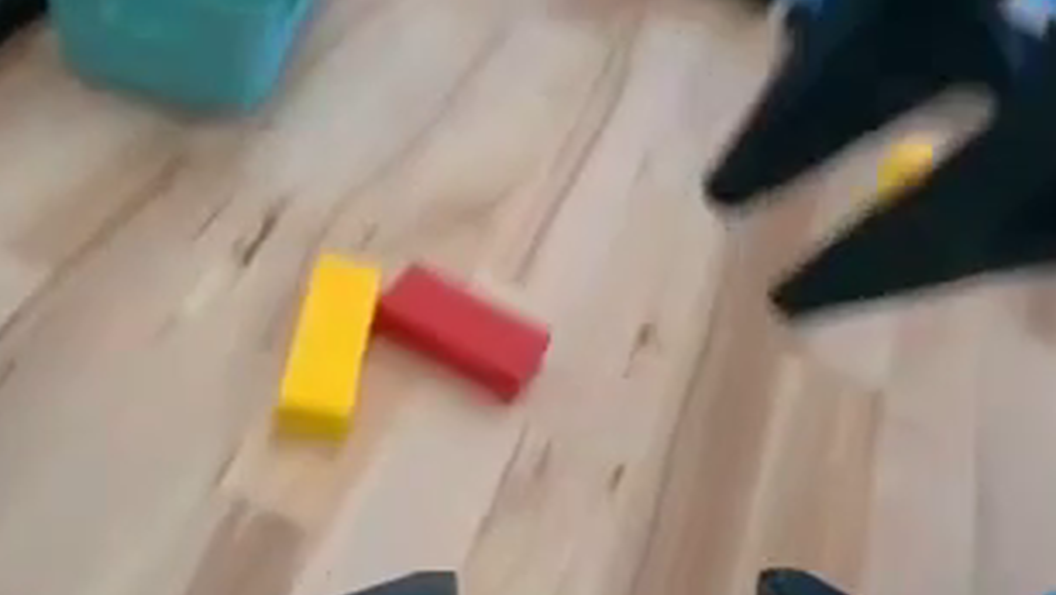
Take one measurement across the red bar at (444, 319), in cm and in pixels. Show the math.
Real size ≈ 6.5 cm
Edge pixels: (384, 286), (537, 371)
Size in pixels = √((537 − 384)² + (371 − 286)²) = 175 px
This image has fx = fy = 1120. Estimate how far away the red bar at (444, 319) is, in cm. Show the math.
Distance = focal length × real size / size in pixels = 1120 × 6.5 / 175 = 41.6 cm
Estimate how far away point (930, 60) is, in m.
0.234
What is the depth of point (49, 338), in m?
0.377
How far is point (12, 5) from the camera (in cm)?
47.3
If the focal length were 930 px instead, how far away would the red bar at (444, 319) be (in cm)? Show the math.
Distance = focal length × real size / size in pixels = 930 × 6.5 / 175 = 34.5 cm
